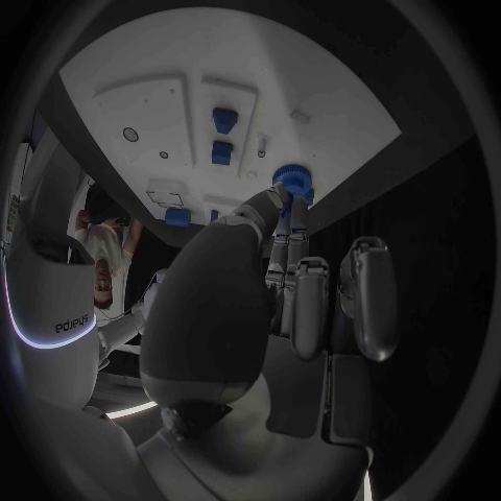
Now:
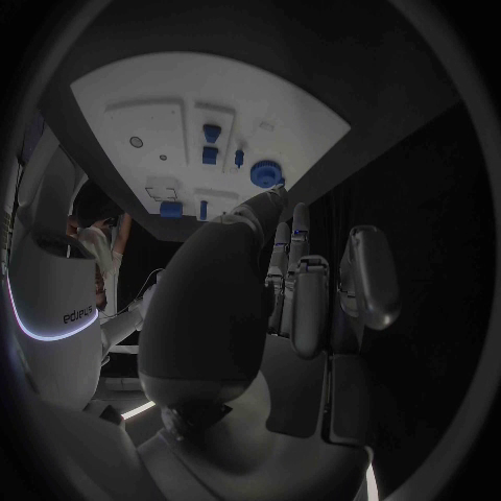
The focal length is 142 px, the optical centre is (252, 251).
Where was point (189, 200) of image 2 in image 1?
[198, 208]
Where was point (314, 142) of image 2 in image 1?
[357, 145]
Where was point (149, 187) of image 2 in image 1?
[151, 191]
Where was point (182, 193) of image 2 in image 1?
[189, 200]
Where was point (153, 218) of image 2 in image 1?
[160, 224]
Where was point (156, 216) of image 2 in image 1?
[162, 222]
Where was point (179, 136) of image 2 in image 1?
[181, 125]
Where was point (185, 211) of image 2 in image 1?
[193, 219]
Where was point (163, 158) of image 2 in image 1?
[164, 155]
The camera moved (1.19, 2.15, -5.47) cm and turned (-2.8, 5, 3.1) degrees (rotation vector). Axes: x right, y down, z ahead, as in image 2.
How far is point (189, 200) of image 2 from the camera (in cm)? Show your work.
Same point in image 1: (198, 208)
Lens distortion: too large to triangulate
Depth by eye ≈ 35.4 cm
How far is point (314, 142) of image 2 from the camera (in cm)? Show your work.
Same point in image 1: (357, 145)
Lens distortion: too large to triangulate
Depth by eye ≈ 18.5 cm
